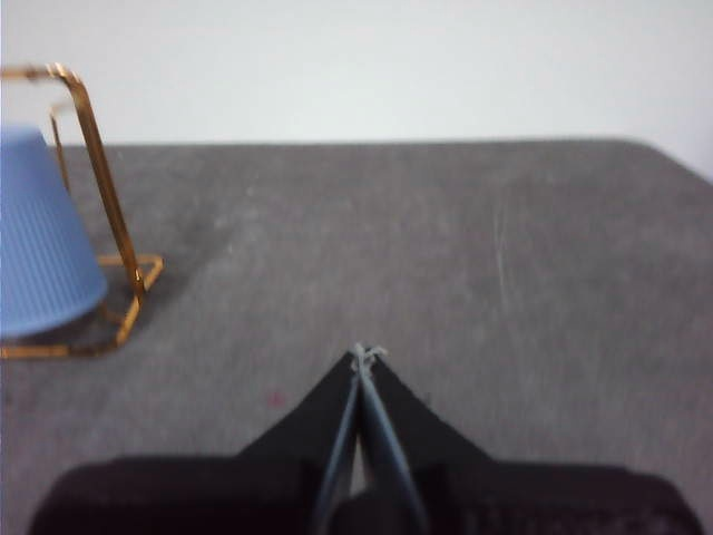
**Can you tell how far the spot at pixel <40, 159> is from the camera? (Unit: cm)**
Maybe 28.1 cm.

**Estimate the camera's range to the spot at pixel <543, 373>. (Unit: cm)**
Roughly 31.6 cm.

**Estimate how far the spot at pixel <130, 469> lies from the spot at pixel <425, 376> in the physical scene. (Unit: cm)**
Around 27.0 cm.

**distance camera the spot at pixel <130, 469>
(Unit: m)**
Maybe 0.055 m.

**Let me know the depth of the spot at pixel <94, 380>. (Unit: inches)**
Its depth is about 12.3 in.

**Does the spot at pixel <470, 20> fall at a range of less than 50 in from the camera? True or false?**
True

